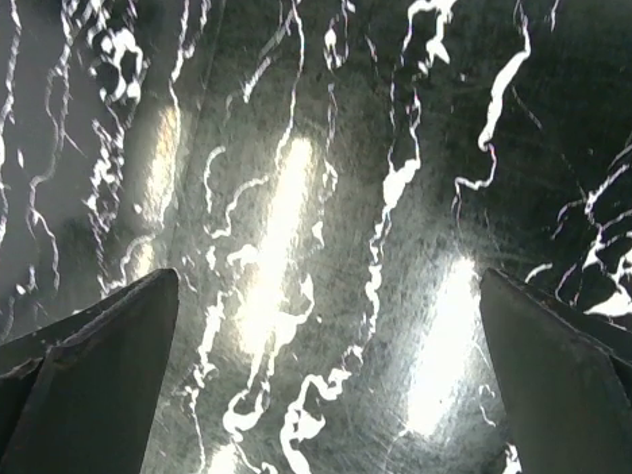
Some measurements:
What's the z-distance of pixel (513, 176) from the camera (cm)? 25.7 cm
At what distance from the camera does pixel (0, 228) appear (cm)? 38.9 cm
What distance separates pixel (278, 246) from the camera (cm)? 31.0 cm
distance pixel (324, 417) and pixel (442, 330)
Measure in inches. 3.6 in
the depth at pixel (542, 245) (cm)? 25.8 cm
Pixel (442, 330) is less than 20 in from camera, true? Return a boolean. true
